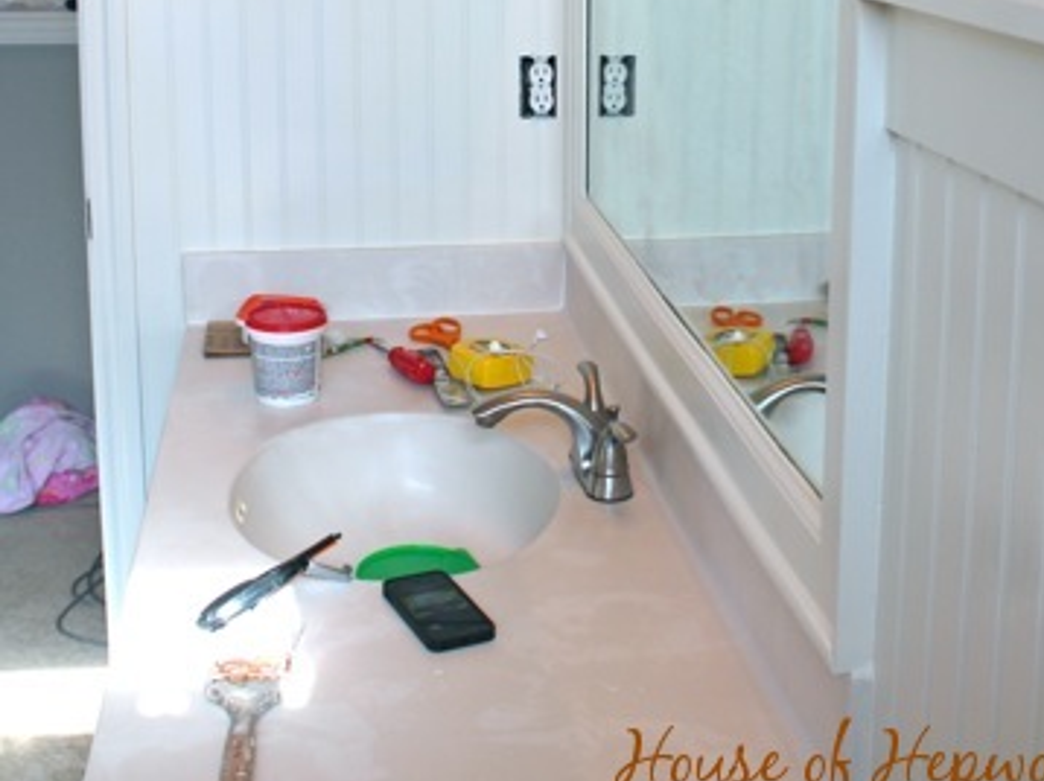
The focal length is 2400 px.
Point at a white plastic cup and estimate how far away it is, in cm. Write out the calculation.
Location: (284, 348)
Edge pixels: (278, 295), (293, 403)
Span in the image = √((293 − 278)² + (403 − 295)²) = 109 px
Physical span ≈ 11.6 cm
Distance from the camera = focal length × physical span / span in the image = 2400 × 11.6 / 109 = 255.4 cm
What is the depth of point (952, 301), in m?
1.685
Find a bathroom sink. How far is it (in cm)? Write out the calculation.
Location: (395, 488)
Edge pixels: (231, 491), (558, 488)
Span in the image = √((558 − 231)² + (491 − 488)²) = 327 px
Physical span ≈ 34.0 cm
Distance from the camera = focal length × physical span / span in the image = 2400 × 34.0 / 327 = 249.5 cm
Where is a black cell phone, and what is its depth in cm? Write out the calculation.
Location: (438, 610)
Edge pixels: (386, 581), (494, 636)
Span in the image = √((494 − 386)² + (636 − 581)²) = 121 px
Physical span ≈ 10.6 cm
Distance from the camera = focal length × physical span / span in the image = 2400 × 10.6 / 121 = 210.2 cm
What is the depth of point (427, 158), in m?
2.865
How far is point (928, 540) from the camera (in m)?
1.724
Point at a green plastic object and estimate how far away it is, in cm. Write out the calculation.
Location: (415, 560)
Edge pixels: (357, 566), (473, 558)
Span in the image = √((473 − 357)² + (566 − 558)²) = 116 px
Physical span ≈ 11.4 cm
Distance from the camera = focal length × physical span / span in the image = 2400 × 11.4 / 116 = 235.9 cm
